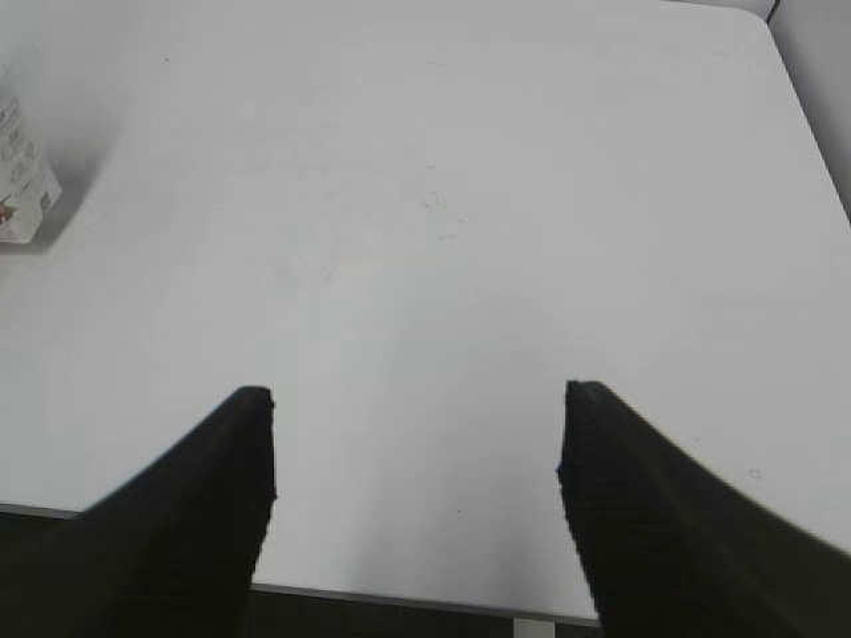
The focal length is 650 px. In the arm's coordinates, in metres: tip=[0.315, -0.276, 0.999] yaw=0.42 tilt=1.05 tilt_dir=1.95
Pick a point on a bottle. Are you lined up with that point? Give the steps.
Bottle: pixel (21, 172)
Spot straight below the gripper: (384, 634)
Error right in the image ~ -0.218 m
Error up in the image ~ 0.238 m
Image right, in the arm's axes = (cos(yaw), sin(yaw)) = (cos(0.42), sin(0.42)) = (0.913, 0.408)
Image up, in the arm's axes = (-sin(yaw), cos(yaw)) = (-0.408, 0.913)
Move = error right * image right + error up * image up = -0.218 * (0.913, 0.408) + 0.238 * (-0.408, 0.913) = (-0.296, 0.128) m
Goal = tip + move = (0.315, -0.276) + (-0.296, 0.128) = (0.019, -0.148) m
Length of the move = sqrt((-0.296)**2 + 0.128**2) = 0.322 m
Lined up (within 0.02 m)? 0.322 >= 0.02, so no
